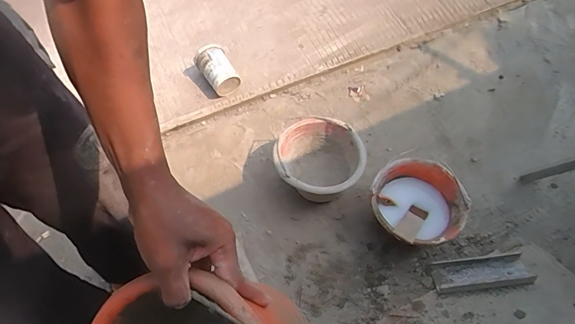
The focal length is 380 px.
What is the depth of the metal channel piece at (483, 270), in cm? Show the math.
Edges: (436, 287), (536, 275)
Physical size ≈ 27.3 cm
Apparent size = √((536 − 436)² + (287 − 275)²) = 101 px
Depth = focal length × physical size / apparent size = 380 × 27.3 / 101 = 102.7 cm
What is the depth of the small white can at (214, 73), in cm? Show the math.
Edges: (202, 47), (232, 92)
Physical size ≈ 19.0 cm
Apparent size = √((232 − 202)² + (92 − 47)²) = 54 px
Depth = focal length × physical size / apparent size = 380 × 19.0 / 54 = 133.7 cm
